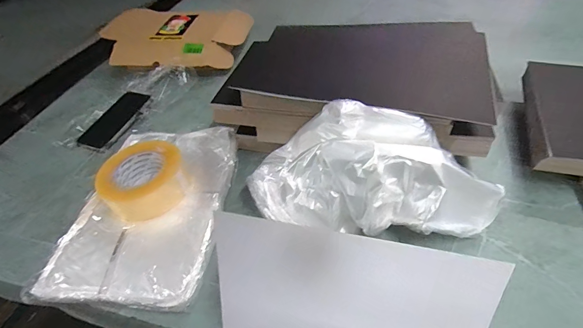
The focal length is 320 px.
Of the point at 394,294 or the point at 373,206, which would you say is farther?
the point at 373,206

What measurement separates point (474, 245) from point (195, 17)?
0.889m

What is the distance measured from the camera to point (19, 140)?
804 mm

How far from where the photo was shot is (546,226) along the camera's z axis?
45.5 cm

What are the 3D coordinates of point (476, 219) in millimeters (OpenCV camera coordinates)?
(256, 77, 446)

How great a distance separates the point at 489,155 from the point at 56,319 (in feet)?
5.382

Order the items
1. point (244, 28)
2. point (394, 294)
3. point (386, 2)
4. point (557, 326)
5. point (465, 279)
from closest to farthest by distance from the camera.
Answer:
point (465, 279) → point (394, 294) → point (557, 326) → point (244, 28) → point (386, 2)

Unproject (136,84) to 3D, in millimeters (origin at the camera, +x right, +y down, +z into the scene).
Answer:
(-371, -190, 771)

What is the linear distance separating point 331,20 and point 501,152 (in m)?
0.742

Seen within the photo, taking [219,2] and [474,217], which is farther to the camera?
[219,2]

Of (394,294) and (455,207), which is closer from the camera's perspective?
(394,294)

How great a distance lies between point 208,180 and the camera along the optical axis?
0.544 metres

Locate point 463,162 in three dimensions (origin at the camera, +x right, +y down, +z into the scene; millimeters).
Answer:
(296, -3, 553)

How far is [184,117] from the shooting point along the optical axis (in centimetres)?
70.6

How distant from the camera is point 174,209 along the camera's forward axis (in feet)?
1.699

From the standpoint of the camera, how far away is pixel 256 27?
1.025 meters

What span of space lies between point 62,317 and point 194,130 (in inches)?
48.01

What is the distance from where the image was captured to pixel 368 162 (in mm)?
417

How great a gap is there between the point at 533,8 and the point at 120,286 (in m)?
1.169

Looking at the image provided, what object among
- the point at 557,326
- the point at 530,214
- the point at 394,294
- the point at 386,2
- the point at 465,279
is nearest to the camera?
the point at 465,279

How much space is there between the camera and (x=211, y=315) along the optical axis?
41.0cm

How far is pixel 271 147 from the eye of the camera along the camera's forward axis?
1.948ft

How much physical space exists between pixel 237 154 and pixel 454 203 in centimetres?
35.8
